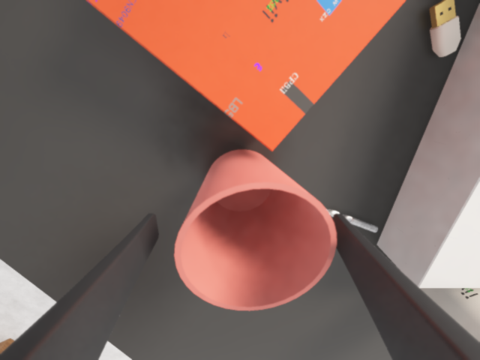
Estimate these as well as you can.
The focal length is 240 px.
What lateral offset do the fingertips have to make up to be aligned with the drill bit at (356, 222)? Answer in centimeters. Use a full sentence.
The off-center distance of the drill bit at (356, 222) from the gripper centerline is 10.2 centimeters to the right.
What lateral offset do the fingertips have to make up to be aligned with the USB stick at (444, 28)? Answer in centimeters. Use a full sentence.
The off-center distance of the USB stick at (444, 28) from the gripper centerline is 12.6 centimeters to the right.
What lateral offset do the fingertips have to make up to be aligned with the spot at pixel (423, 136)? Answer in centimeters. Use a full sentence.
The off-center distance of the spot at pixel (423, 136) from the gripper centerline is 14.3 centimeters to the right.
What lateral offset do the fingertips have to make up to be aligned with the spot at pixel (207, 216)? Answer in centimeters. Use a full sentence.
The off-center distance of the spot at pixel (207, 216) from the gripper centerline is 2.6 centimeters to the left.
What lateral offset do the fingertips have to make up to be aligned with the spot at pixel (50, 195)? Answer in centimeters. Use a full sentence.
The off-center distance of the spot at pixel (50, 195) from the gripper centerline is 15.0 centimeters to the left.
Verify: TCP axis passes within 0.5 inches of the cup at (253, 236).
No.
